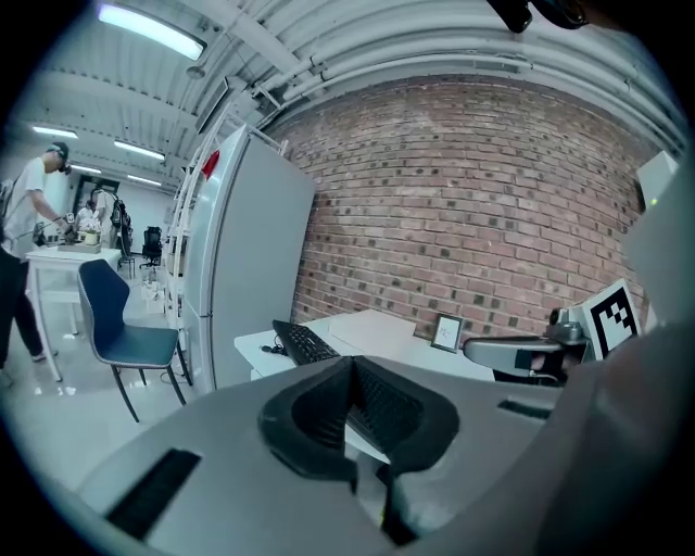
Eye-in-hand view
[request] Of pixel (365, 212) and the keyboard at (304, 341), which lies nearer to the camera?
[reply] The keyboard at (304, 341)
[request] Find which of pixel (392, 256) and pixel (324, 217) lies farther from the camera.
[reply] Pixel (324, 217)
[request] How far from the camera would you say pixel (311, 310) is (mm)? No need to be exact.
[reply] Approx. 1048 mm
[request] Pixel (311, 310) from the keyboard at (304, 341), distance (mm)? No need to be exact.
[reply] Approx. 653 mm
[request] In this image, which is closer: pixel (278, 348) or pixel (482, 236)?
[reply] Pixel (278, 348)
